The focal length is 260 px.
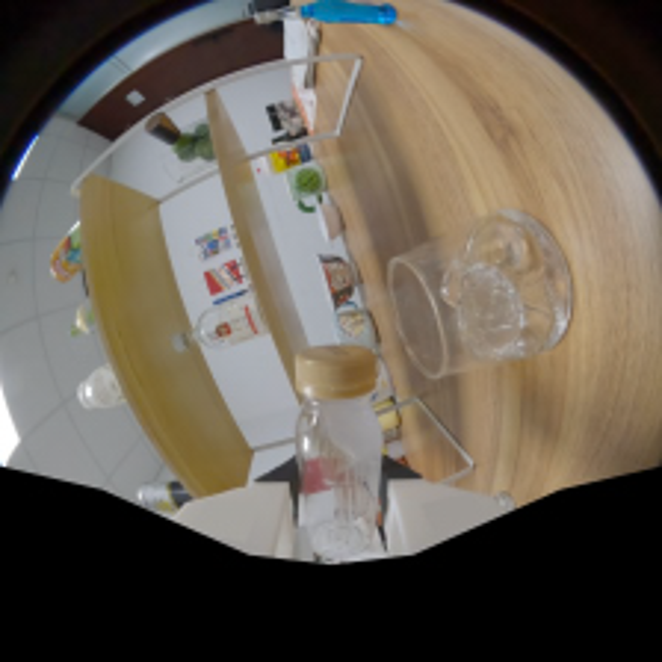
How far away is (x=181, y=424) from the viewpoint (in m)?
0.26

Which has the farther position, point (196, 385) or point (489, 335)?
point (196, 385)

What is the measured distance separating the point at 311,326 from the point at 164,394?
5.987 ft

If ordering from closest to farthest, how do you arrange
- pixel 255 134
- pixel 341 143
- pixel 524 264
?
pixel 524 264 → pixel 341 143 → pixel 255 134

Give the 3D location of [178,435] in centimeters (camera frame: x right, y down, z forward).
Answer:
(-17.5, 11.9, 24.2)

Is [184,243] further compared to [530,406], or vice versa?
[184,243]

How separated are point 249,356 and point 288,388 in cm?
43.0

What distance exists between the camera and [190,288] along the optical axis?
190.1 cm

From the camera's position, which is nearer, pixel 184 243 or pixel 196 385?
pixel 196 385

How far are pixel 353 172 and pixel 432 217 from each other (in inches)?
8.72

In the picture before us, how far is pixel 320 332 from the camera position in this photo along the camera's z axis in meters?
2.08

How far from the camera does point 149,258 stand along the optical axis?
11.01 inches

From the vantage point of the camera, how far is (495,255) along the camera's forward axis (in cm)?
8.7

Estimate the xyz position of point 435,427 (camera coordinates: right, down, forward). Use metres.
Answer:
(0.169, 0.152, 0.374)

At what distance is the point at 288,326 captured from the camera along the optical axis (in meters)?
0.21

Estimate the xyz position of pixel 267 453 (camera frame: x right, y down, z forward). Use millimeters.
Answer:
(-444, 843, 1626)

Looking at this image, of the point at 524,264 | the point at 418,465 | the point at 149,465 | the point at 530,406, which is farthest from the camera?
the point at 149,465

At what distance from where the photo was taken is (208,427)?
0.32m

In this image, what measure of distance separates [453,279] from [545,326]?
56mm

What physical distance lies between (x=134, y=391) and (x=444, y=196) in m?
0.33

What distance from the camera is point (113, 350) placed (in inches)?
7.09

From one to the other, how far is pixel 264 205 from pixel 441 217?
196.9 cm

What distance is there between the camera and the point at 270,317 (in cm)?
18.5
